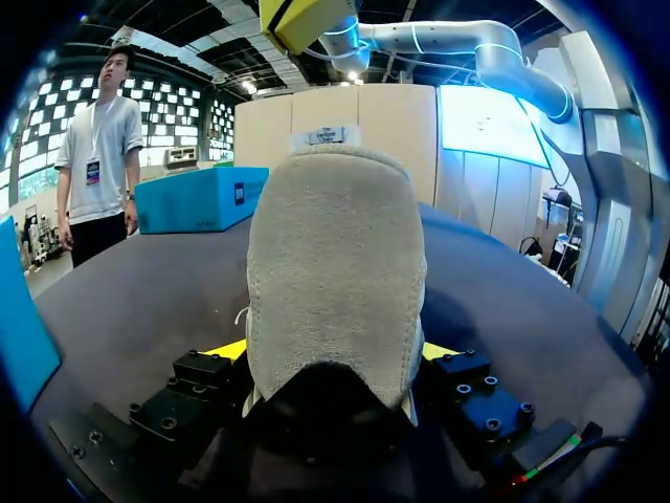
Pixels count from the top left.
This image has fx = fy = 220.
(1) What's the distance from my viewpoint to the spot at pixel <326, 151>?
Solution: Approximately 75 millimetres
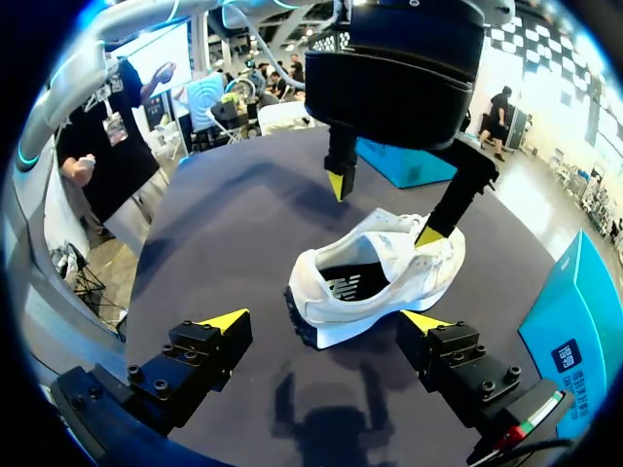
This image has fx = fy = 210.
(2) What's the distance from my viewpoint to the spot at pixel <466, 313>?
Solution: Approximately 243 millimetres
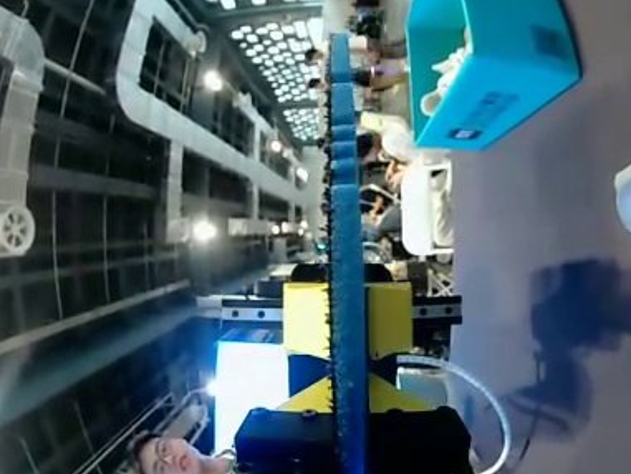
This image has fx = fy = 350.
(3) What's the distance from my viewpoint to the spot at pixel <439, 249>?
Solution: Approximately 1640 millimetres
